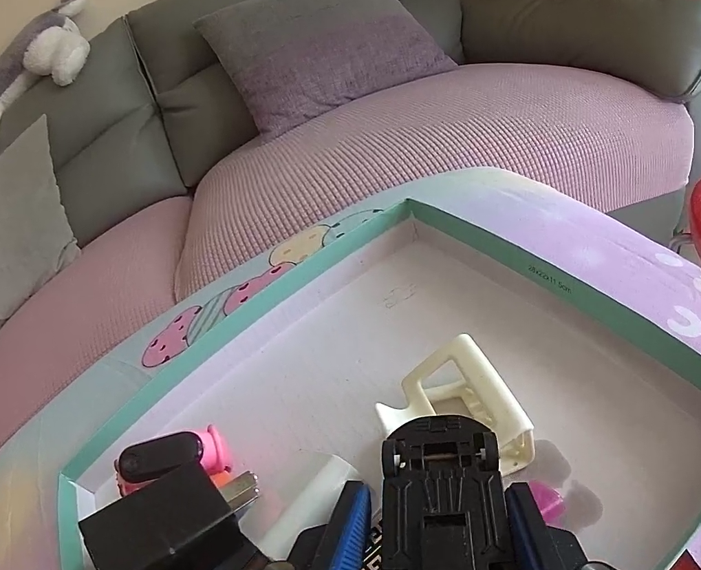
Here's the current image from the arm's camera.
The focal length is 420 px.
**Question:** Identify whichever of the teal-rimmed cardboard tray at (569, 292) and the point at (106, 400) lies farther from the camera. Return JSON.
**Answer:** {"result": "point at (106, 400)"}

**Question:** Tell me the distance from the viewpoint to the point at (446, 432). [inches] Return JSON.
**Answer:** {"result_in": 4.7}

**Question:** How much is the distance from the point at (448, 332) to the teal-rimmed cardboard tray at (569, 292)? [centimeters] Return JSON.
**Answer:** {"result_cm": 6.4}

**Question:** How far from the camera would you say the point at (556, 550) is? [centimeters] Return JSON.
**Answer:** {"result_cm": 6.9}

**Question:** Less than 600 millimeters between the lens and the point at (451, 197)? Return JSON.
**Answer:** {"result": true}

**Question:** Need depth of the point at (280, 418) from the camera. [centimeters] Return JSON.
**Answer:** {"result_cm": 20.8}

